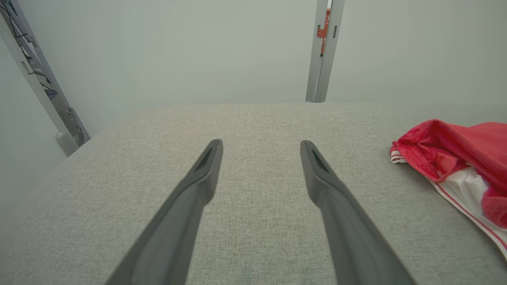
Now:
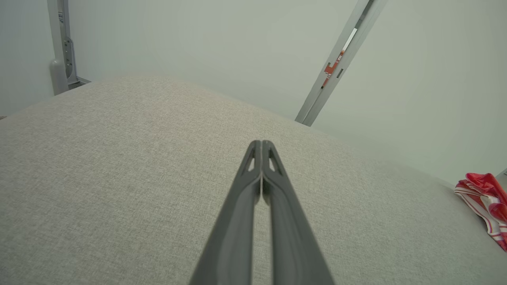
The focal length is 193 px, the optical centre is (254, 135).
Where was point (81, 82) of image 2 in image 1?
hidden
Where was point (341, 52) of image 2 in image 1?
[327, 11]
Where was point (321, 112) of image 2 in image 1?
[331, 80]
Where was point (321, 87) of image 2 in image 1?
[321, 54]
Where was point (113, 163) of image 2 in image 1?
[104, 229]
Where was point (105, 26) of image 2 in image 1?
[94, 83]
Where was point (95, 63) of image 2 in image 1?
[100, 120]
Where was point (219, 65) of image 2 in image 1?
[208, 76]
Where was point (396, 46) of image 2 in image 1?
out of view
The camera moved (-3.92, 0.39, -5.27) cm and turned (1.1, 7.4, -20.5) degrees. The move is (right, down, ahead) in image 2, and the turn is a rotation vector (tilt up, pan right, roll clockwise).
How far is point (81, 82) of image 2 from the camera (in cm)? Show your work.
Same point in image 1: hidden, so can't triangulate
Depth by eye: about 84.1 cm
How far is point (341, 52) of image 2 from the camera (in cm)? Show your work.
Same point in image 1: (327, 11)
Lens distortion: small
With the camera's turn undone = (327, 11) rotated by (-1.1, -7.4, 20.5) degrees = (335, 49)
Disparity in x = 335 - 341 = -6 px, too small to triangulate
Depth by eye: about 67.3 cm
